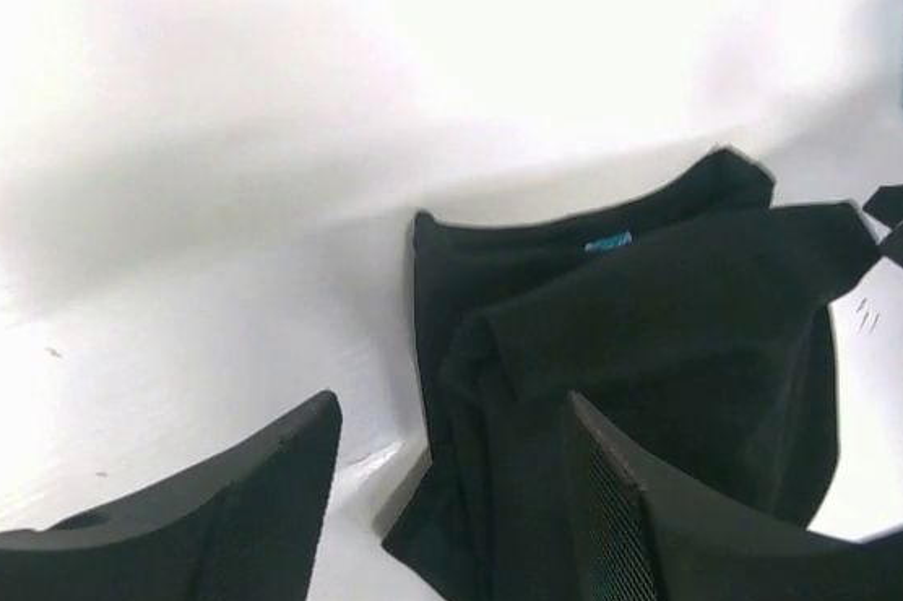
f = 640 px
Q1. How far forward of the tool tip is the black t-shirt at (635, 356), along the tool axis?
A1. 4.6 cm

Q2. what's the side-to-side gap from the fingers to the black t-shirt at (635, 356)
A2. right by 6.0 cm

